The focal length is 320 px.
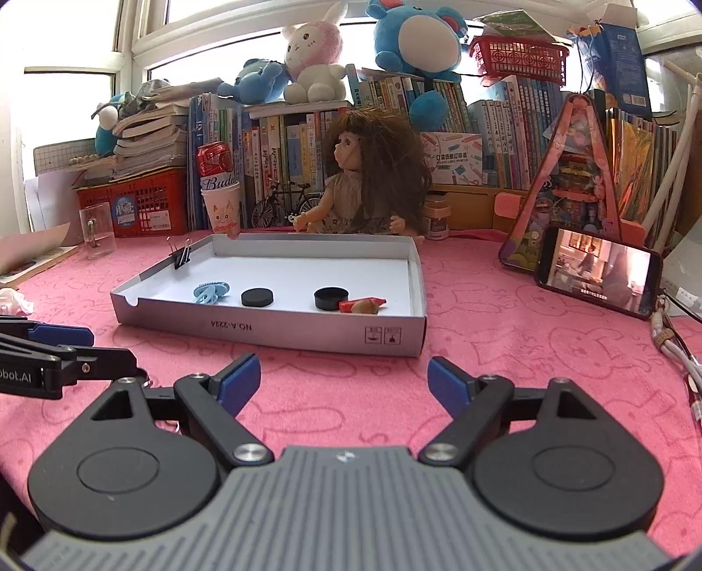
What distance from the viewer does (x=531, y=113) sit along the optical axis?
0.51 m

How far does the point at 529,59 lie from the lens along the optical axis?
0.47 m

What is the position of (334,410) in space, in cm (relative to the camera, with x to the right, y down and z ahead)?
(-0.8, 8.2, 19.3)

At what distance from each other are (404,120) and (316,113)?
0.21 meters

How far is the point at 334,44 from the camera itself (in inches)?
22.75

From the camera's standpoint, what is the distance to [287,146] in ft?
2.05

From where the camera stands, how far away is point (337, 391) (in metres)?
0.21

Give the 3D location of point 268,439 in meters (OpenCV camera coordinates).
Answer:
(-0.045, 0.092, 0.170)

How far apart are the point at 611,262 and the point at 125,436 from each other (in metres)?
0.43

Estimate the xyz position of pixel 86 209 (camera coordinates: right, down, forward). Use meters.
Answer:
(-0.513, -0.139, 0.483)

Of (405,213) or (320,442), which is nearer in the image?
(320,442)

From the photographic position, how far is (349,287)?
36.2 cm

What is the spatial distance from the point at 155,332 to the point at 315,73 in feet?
1.95

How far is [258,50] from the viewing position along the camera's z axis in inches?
27.63

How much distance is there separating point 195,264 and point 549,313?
45.0 cm

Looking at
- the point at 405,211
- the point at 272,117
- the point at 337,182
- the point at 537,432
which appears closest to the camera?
the point at 537,432

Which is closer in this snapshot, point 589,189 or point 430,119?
point 589,189

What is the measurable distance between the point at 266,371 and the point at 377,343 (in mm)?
84

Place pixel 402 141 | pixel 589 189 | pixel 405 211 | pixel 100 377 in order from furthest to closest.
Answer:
1. pixel 405 211
2. pixel 402 141
3. pixel 589 189
4. pixel 100 377

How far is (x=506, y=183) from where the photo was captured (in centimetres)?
54.8

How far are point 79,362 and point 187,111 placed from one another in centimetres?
64.0

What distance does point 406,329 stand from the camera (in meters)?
0.23

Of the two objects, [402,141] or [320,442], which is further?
[402,141]
